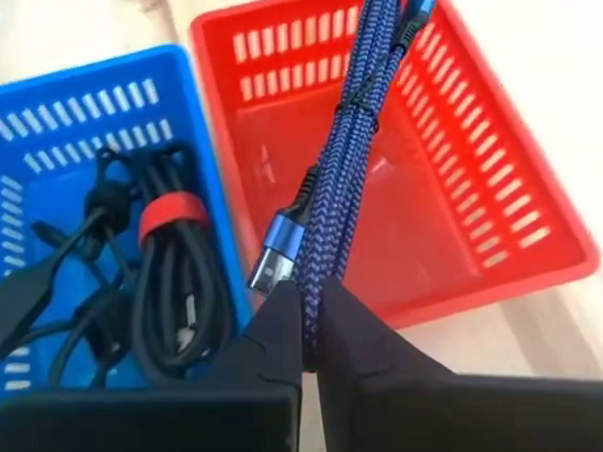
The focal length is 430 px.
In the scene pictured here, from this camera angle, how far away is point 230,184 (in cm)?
15.8

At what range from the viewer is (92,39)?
0.253 metres

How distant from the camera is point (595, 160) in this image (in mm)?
230

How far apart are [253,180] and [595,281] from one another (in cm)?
16.6

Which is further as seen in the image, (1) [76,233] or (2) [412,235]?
(2) [412,235]

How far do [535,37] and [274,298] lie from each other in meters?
0.253

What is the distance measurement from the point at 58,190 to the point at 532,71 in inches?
10.55

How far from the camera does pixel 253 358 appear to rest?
2.55 inches

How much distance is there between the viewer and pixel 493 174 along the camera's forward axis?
0.607ft

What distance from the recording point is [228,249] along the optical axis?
0.147 metres

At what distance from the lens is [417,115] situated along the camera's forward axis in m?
0.225

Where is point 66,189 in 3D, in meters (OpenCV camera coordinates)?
(-0.123, -0.019, 0.210)

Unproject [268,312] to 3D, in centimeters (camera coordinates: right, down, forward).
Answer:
(-0.7, 1.7, 8.3)

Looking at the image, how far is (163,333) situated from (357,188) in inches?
3.19

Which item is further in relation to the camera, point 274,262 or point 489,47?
point 489,47

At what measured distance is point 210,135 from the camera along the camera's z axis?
164mm

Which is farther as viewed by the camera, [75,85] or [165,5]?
[165,5]

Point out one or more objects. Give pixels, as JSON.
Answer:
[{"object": "black cable", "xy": [152, 282]}, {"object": "blue cable", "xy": [349, 143]}]
